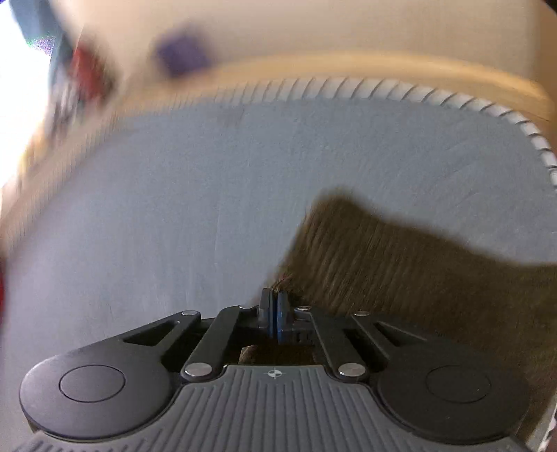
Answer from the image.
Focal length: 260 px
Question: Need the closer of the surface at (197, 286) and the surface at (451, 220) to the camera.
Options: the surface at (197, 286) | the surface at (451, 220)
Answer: the surface at (451, 220)

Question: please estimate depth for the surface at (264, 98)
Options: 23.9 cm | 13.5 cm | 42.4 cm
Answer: 42.4 cm

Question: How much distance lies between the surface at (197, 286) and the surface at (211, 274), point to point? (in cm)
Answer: 1.7 cm

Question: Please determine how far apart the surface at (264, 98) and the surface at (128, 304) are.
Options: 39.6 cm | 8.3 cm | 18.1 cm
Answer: 39.6 cm

